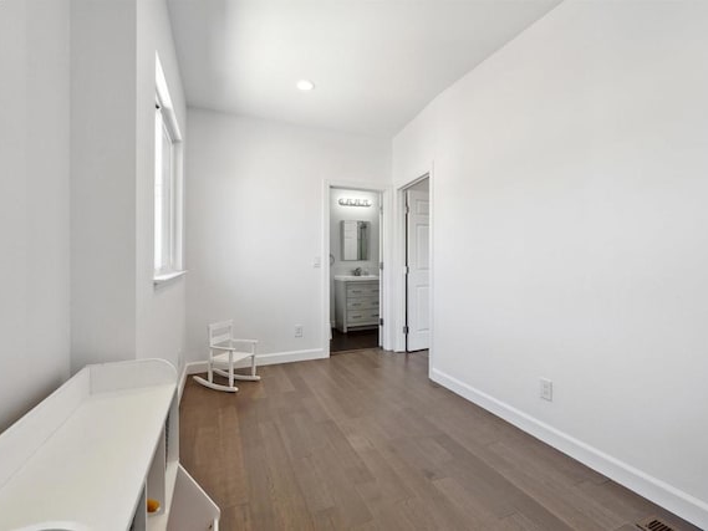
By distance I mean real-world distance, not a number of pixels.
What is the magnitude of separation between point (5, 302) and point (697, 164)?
239 cm

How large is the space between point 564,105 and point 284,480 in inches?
99.1

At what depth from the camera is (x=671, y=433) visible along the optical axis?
146cm

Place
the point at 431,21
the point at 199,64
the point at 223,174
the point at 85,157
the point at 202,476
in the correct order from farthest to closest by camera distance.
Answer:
the point at 223,174 > the point at 199,64 > the point at 431,21 > the point at 202,476 > the point at 85,157

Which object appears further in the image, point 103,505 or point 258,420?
point 258,420

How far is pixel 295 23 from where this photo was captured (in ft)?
7.11

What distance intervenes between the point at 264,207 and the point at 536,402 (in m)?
2.92

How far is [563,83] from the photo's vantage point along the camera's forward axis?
195 cm

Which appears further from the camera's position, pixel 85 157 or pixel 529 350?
pixel 529 350

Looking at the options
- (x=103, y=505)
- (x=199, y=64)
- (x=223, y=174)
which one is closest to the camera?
(x=103, y=505)

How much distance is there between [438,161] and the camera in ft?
10.3

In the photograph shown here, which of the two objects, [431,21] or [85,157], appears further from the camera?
[431,21]

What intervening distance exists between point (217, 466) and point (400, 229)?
2.91 meters

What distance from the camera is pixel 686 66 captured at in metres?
1.41

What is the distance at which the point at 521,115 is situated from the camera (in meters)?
2.22

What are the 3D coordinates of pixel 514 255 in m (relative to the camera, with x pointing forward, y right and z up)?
(2.29, 1.08, 0.07)

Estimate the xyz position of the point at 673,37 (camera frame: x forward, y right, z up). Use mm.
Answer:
(1451, 1383, 985)

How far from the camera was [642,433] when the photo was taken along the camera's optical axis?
1.56m

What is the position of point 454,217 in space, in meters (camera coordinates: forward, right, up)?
(2.91, 0.86, 0.41)

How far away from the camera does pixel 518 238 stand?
2262 millimetres

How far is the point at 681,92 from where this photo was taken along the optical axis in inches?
56.3

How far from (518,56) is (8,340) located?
9.35 ft

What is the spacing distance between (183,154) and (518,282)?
2.89 m
